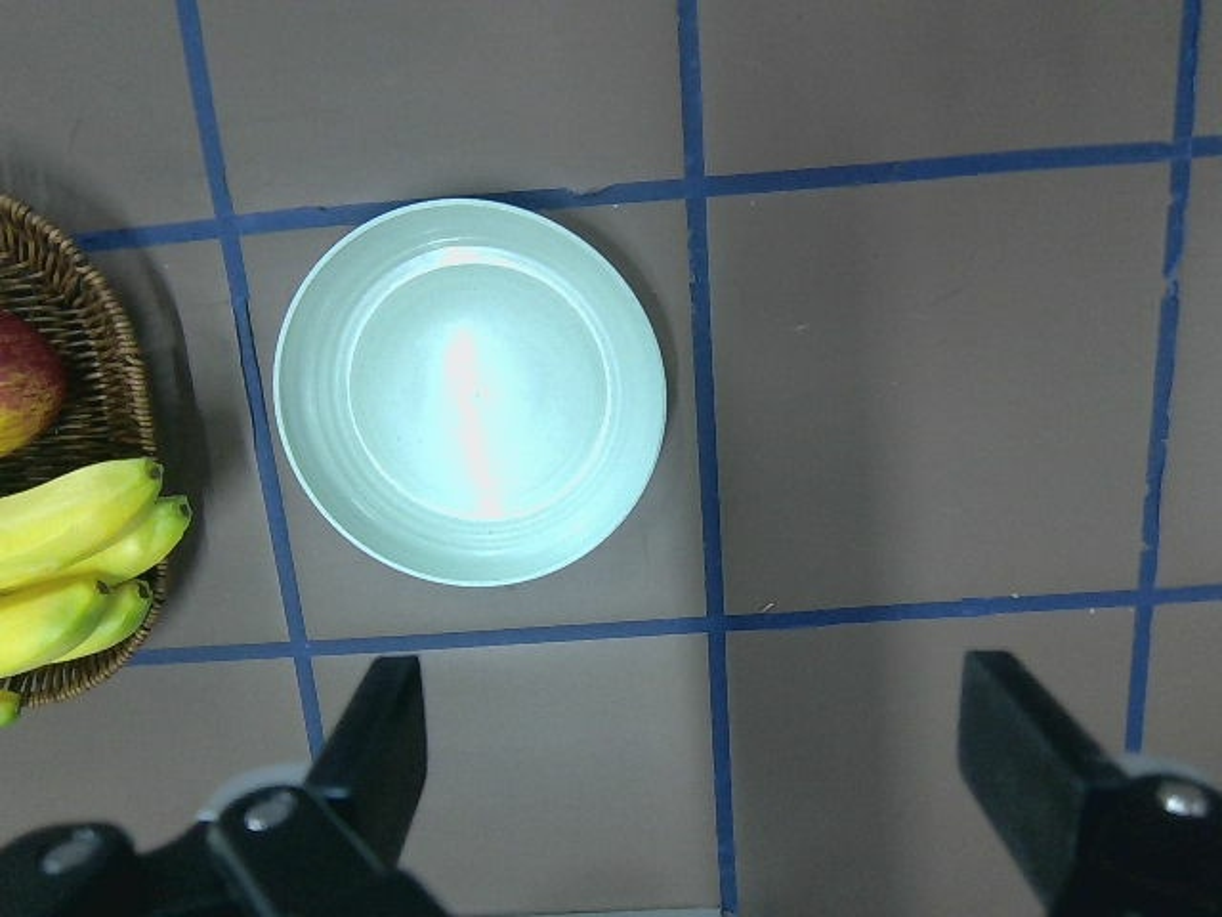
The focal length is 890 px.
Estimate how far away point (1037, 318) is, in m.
0.457
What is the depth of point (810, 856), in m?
0.542
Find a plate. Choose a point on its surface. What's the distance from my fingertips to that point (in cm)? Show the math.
Where the fingertips would meet: pixel (691, 672), depth ≈ 15.9 cm
Plate: pixel (472, 377), depth ≈ 46.2 cm
Ahead = object depth − fingertip depth = 46.2 − 15.9 = 30.3 cm
Right of the fingertips ≈ -9.1 cm
Down from the fingertips ≈ -7.9 cm
Total distance = √(ahead² + right² + down²) = √(30.3² + (-9.1)² + (-7.9)²) = 32.6 cm
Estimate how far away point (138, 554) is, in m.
0.424
